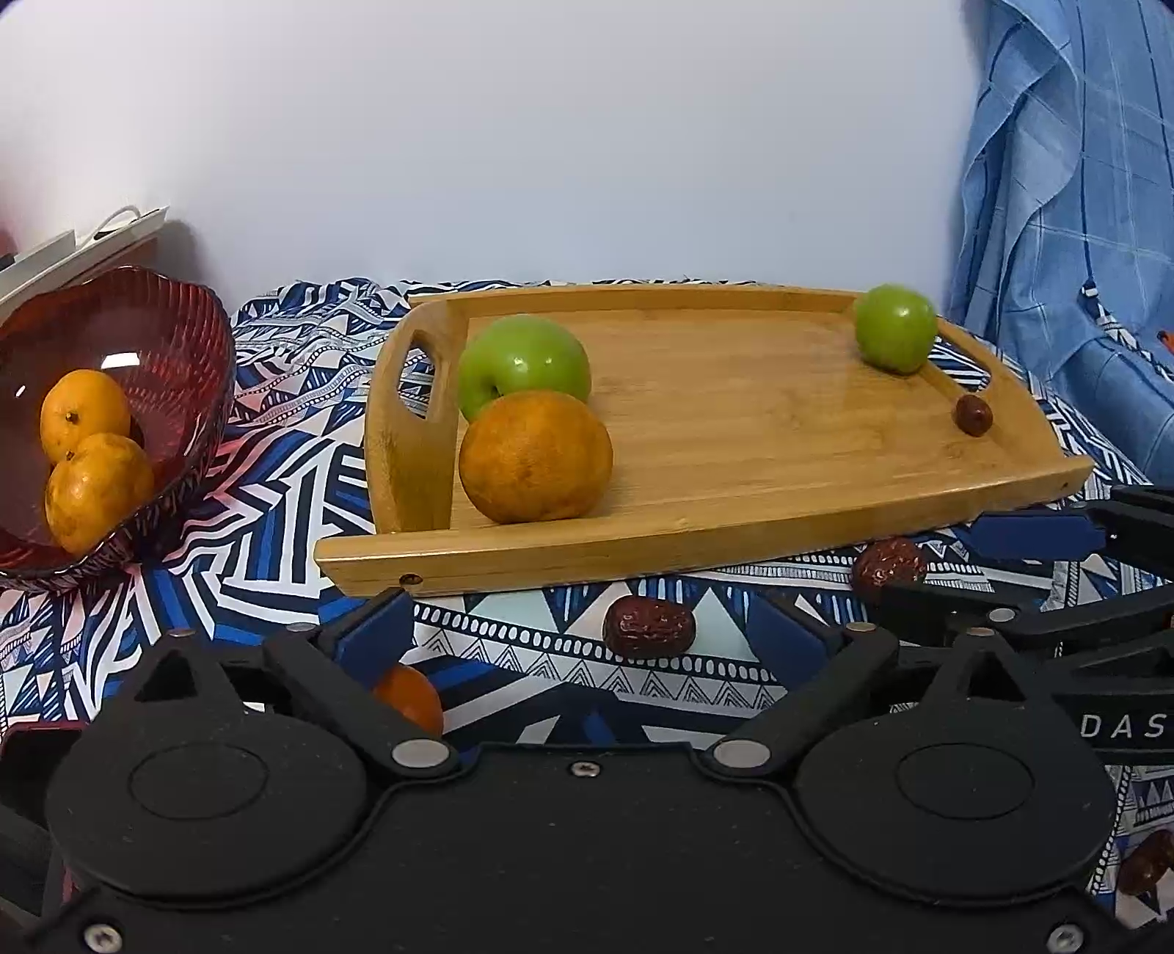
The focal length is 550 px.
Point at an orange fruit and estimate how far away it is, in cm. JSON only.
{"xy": [536, 455], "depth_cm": 16.2}
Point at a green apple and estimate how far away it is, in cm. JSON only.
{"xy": [523, 352], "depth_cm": 20.8}
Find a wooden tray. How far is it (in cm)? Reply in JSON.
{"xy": [756, 439], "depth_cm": 24.7}
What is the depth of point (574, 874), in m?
0.042
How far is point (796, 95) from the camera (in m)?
0.447
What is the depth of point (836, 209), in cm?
52.8
